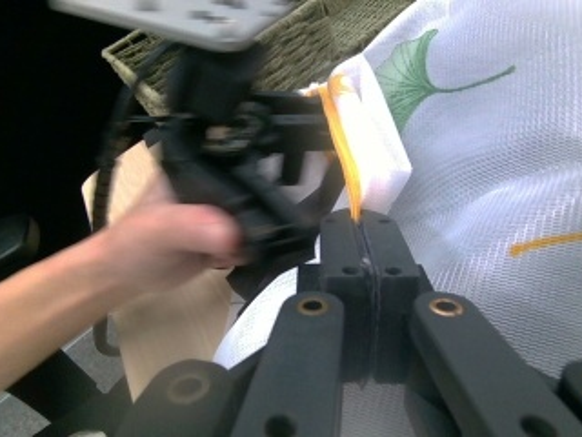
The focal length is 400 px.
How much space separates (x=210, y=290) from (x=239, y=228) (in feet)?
0.47

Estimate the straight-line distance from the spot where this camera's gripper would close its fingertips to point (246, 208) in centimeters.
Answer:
7.8

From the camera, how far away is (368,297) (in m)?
0.08

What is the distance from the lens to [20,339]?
259mm

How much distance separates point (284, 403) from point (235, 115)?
15.3 centimetres

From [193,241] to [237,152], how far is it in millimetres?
49

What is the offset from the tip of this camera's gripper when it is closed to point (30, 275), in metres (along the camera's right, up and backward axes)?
(-0.177, -0.029, -0.143)

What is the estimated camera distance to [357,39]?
33.1 centimetres

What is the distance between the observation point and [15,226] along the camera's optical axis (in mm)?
422

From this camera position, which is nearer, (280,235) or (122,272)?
(280,235)

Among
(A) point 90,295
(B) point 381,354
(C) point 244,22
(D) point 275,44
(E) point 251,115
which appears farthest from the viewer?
(D) point 275,44

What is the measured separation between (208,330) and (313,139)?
6.20 inches

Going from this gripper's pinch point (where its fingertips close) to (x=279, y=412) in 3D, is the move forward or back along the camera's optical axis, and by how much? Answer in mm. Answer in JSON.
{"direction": "back", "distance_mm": 63}

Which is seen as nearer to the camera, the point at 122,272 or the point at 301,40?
the point at 122,272

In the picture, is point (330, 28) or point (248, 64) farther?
point (330, 28)

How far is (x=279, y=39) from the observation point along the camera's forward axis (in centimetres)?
30.0

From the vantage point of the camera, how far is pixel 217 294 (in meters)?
0.30

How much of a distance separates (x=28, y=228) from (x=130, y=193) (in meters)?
0.10

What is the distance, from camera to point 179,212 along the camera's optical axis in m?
0.20

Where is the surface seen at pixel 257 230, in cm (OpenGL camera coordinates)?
(-1.4, -0.5, -17.3)

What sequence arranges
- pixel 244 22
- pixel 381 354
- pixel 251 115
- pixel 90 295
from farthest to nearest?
pixel 90 295 > pixel 251 115 > pixel 244 22 > pixel 381 354

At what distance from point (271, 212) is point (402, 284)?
106 mm

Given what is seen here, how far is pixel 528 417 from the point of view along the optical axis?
4.6 centimetres

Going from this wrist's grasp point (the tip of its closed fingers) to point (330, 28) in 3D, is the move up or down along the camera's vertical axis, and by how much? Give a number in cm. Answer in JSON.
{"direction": "up", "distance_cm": 15.9}

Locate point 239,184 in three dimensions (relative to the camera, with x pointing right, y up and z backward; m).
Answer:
(-0.023, 0.015, -0.184)

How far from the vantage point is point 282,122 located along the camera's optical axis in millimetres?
211

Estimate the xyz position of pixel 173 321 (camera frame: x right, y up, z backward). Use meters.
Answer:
(-0.088, -0.078, -0.305)
